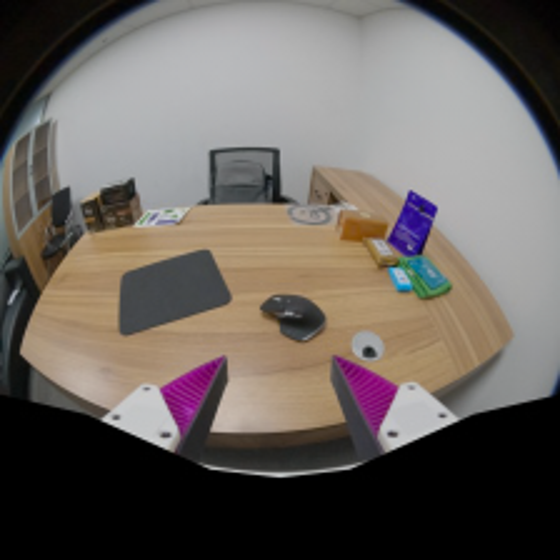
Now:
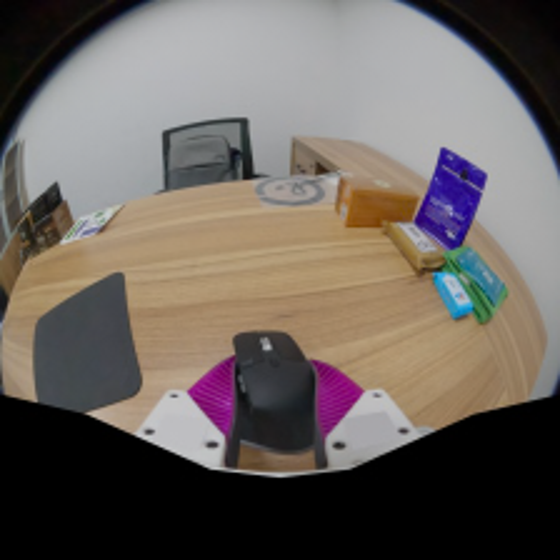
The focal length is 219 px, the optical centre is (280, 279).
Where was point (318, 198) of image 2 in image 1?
[327, 221]
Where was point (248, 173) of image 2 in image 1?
[277, 195]
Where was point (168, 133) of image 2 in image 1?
[214, 153]
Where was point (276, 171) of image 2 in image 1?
[298, 193]
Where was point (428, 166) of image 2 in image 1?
hidden
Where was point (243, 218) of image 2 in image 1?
[281, 229]
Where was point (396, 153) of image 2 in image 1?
[396, 186]
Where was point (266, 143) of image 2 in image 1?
[290, 168]
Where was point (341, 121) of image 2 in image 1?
[356, 152]
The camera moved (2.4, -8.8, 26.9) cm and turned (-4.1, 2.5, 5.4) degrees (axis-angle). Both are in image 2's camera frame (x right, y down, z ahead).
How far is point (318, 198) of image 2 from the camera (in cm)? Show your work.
In image 1: (327, 221)
Lens distortion: small
With the camera's turn undone = (327, 221) rotated by (4.1, -2.5, -5.4) degrees = (312, 201)
Parallax in x = 312 - 318 = -6 px, too small to triangulate
Depth ≈ 45.2 cm
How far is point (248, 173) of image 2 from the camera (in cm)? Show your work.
In image 1: (277, 195)
Lens distortion: too large to triangulate
Depth ≈ 92.7 cm
